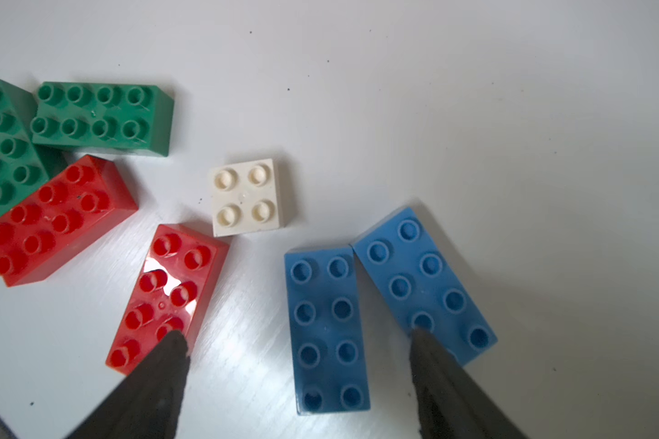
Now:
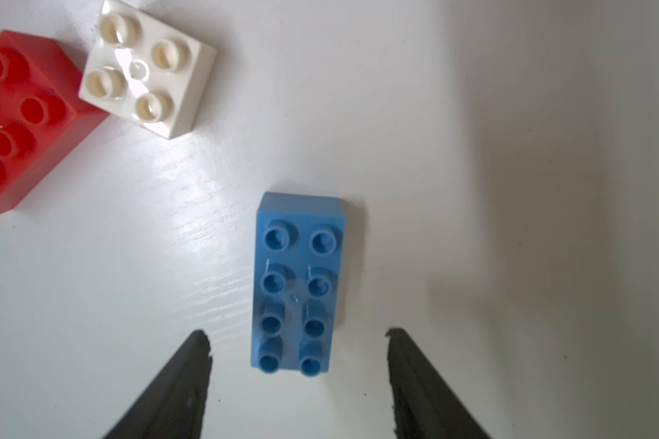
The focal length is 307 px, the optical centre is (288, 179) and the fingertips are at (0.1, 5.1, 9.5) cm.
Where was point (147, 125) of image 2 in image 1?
[262, 226]
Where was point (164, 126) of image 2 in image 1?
[273, 221]
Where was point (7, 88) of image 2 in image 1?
[171, 258]
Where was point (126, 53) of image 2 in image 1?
[233, 191]
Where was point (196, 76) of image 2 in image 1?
[277, 179]
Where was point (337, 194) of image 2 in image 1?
[399, 204]
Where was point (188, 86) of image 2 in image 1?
[275, 186]
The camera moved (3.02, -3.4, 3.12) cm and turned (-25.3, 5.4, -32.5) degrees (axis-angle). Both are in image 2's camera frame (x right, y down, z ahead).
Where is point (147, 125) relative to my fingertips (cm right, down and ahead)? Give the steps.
Match in image 1: (262, 226)
Lens distortion: small
Corrected for the turn = (262, 226) rotated by (25.3, -5.4, 32.5) degrees = (249, 63)
Parallax in x = 249 - 147 = 102 px
Pixels from centre = 249 - 288 = -39 px
Depth = (focal length * move right - pixels from centre * move ahead) / parallax = (307 * 3.02 - (-39) * 3.12) / 102 = (927.14 - (-121.68)) / 102 = 1048.82 / 102 = 10.3 cm
Right of the camera = (x - centre x) * depth / focal length = (147 - 288) * 10.3 / 307 = -4.7 cm
Down from the camera = (y - centre y) * depth / focal length = (125 - 179) * 10.3 / 307 = -1.8 cm
Offset = (right, down, depth) - fingertips = (-4.7, -1.8, 10.3) - (0.1, 5.1, 9.5) = (-4.8, -6.9, 0.8) cm
Between the fingers? no
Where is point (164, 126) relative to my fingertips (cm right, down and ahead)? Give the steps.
Match in image 1: (273, 221)
Lens distortion: small
Corrected for the turn = (273, 221) rotated by (25.3, -5.4, 32.5) degrees = (262, 65)
Parallax in x = 262 - 164 = 98 px
Pixels from centre = 262 - 288 = -26 px
Depth = (focal length * move right - pixels from centre * move ahead) / parallax = (307 * 3.02 - (-26) * 3.12) / 98 = (927.14 - (-81.12)) / 98 = 1008.26 / 98 = 10.3 cm
Right of the camera = (x - centre x) * depth / focal length = (164 - 288) * 10.3 / 307 = -4.2 cm
Down from the camera = (y - centre y) * depth / focal length = (126 - 179) * 10.3 / 307 = -1.8 cm
Offset = (right, down, depth) - fingertips = (-4.2, -1.8, 10.3) - (0.1, 5.1, 9.5) = (-4.3, -6.9, 0.8) cm
Between the fingers? no
